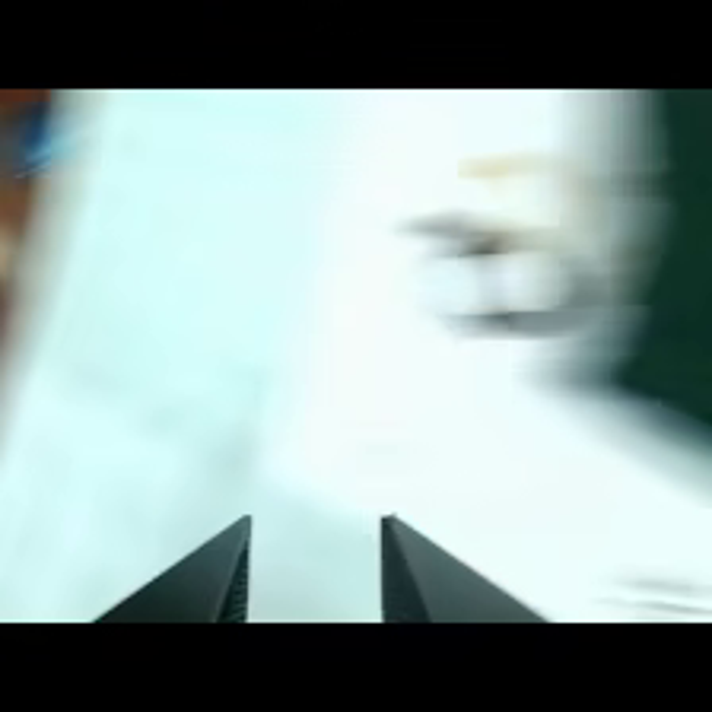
is the camera less than 20 centimeters away from the surface at (681, 379)
Format: JSON
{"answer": false}
Which is the more distant of the surface at (160, 586) and the surface at (252, 475)? Format: JSON
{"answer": "surface at (252, 475)"}
distance the surface at (373, 303) and the surface at (541, 421)
In centimetres, please. Format: JSON
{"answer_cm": 12.2}
Now find how far the surface at (259, 274) is from the surface at (681, 379). In centimetres, please. Format: JSON
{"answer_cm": 25.8}
What depth does the camera see the surface at (259, 274) at? In centimetres, please. Format: JSON
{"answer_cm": 47.4}
